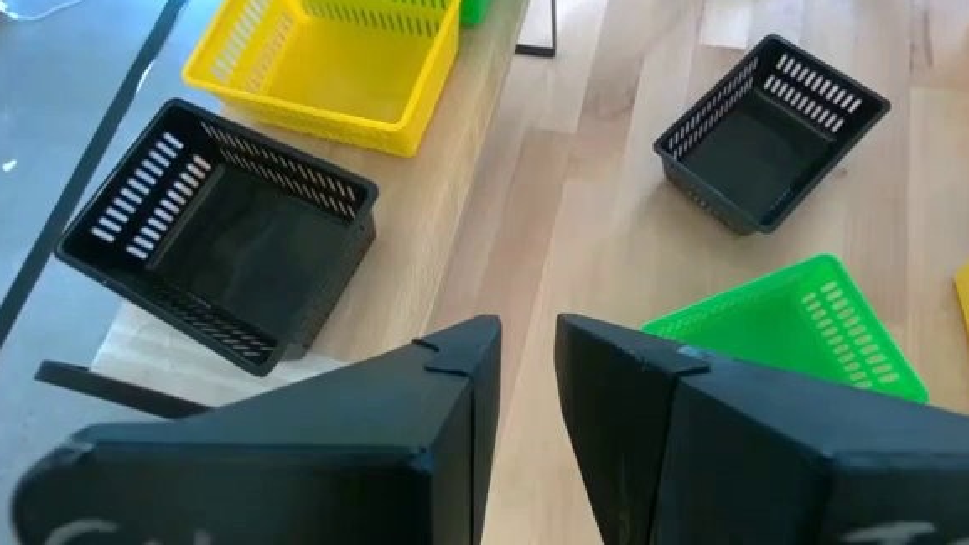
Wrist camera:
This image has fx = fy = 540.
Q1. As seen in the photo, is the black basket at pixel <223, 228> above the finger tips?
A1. Yes

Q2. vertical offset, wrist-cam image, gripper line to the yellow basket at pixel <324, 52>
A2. 0.055 metres up

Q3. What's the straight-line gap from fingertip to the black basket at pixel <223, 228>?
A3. About 0.301 metres

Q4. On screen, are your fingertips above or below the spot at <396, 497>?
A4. Above

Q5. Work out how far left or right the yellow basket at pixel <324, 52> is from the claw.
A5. 0.122 metres left

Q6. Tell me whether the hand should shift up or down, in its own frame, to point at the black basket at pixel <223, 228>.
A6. Down

